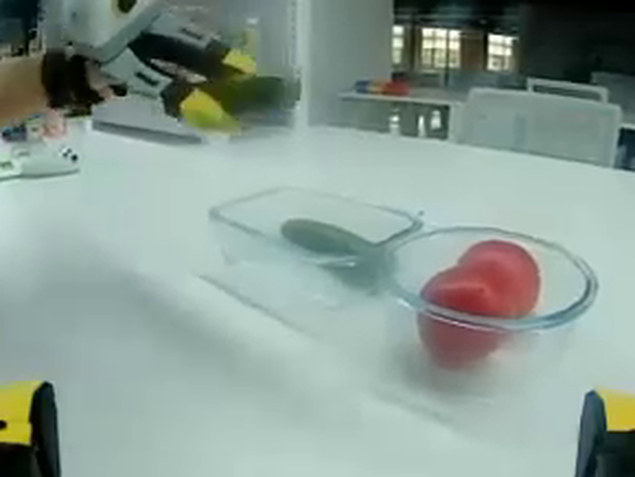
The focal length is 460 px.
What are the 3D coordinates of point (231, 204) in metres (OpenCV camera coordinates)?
(-0.093, -0.036, 0.493)

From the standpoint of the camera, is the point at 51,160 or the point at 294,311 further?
the point at 51,160

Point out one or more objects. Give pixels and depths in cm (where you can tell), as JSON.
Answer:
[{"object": "bowl", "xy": [555, 303]}, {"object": "clear rectangular container", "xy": [248, 248]}, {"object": "cucumber", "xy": [325, 235], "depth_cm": 49.1}]

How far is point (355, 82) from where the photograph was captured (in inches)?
130.95

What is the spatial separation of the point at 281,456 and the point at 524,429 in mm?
148

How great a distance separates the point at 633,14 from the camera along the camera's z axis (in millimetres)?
2788

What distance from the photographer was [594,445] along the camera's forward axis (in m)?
0.084

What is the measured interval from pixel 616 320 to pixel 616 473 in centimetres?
35.8

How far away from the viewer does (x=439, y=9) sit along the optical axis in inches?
145.12

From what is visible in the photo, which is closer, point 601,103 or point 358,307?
point 358,307

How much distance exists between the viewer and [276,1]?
126.2cm

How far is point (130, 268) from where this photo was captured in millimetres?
467

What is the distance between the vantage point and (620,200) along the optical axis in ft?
2.289

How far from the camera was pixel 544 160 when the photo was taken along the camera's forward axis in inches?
39.37

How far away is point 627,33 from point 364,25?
7.381ft

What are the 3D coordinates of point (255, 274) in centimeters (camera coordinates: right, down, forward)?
(-6.2, 3.7, 46.0)

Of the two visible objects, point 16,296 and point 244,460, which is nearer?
point 244,460

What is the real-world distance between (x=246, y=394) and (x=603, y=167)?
1.058 metres
